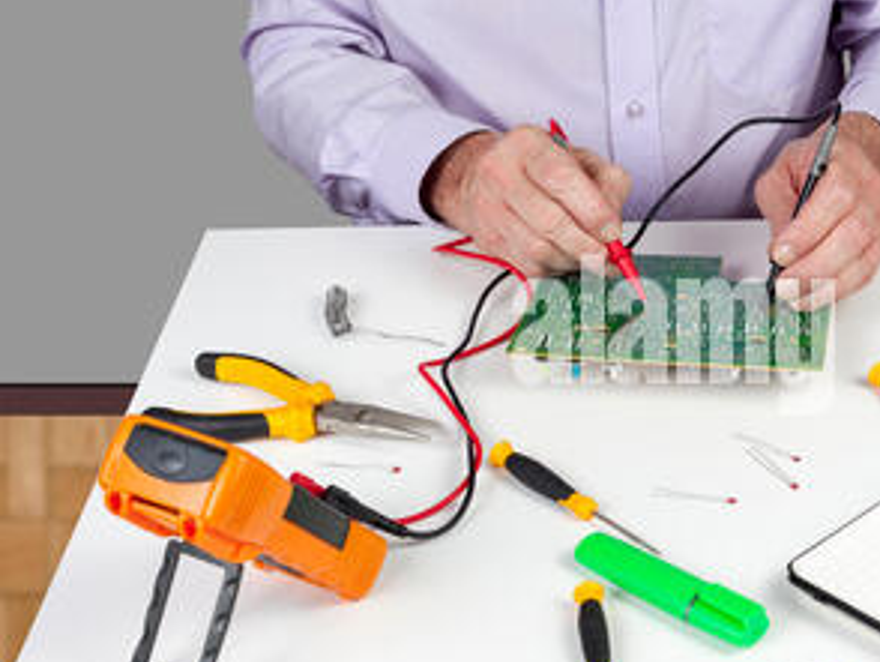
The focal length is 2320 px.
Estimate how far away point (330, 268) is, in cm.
141.5
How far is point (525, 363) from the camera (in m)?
1.30
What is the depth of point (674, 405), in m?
1.26
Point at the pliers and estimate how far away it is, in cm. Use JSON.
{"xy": [294, 408], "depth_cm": 124.0}
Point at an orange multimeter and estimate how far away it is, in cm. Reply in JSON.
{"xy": [225, 537], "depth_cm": 105.6}
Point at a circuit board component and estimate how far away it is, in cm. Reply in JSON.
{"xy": [668, 322], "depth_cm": 128.4}
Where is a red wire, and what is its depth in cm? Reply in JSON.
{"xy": [462, 357], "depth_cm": 131.4}
